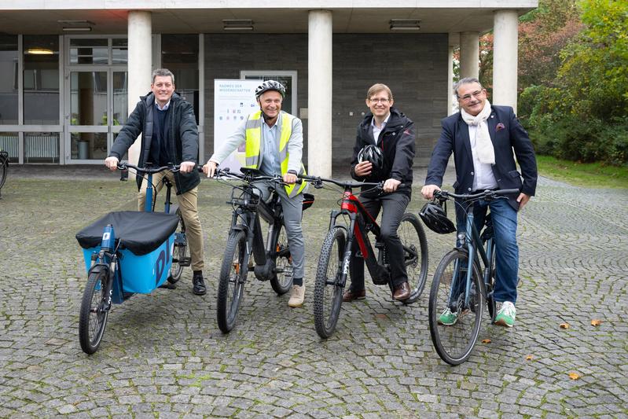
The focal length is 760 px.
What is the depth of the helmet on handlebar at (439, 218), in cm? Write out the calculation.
Endpoints: (426, 203), (445, 234)
Physical size: about 24.5 cm
Apparent size = sqrt((445 - 426)^2 + (234 - 203)^2) = 36 px
Distance from the camera = focal length * physical size / apparent size = 760 * 24.5 / 36 = 517.2 cm
